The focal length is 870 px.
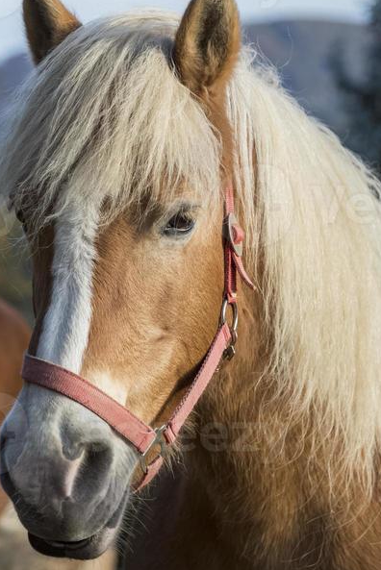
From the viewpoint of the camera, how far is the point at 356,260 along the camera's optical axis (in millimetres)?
2278

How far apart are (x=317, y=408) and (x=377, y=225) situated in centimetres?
53

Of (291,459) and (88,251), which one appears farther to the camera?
(291,459)

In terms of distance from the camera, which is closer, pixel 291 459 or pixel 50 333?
pixel 50 333

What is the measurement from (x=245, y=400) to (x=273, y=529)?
33 cm

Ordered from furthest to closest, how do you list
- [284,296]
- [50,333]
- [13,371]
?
[13,371] → [284,296] → [50,333]

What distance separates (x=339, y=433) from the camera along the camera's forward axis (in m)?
2.24

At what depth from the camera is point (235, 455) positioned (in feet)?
7.29

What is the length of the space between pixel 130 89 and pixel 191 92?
164 millimetres

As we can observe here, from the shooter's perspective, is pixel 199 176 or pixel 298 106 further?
pixel 298 106

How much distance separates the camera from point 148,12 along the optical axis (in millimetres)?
2259

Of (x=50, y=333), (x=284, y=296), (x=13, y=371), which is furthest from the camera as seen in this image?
(x=13, y=371)

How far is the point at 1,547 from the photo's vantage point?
173 inches

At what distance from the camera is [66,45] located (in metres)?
2.13

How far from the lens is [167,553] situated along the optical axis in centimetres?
245

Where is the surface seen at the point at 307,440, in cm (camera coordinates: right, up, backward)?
(29, -39, -224)

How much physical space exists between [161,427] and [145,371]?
0.18 metres

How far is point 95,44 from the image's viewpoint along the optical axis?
2055 millimetres

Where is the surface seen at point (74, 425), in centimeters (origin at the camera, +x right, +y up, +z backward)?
(-23, -28, -176)

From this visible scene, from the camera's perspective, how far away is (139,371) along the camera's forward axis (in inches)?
74.5

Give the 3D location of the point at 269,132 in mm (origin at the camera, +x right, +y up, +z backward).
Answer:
(201, 386, -2183)

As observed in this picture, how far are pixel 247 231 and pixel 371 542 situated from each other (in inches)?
32.4

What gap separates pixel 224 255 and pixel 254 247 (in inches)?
4.8
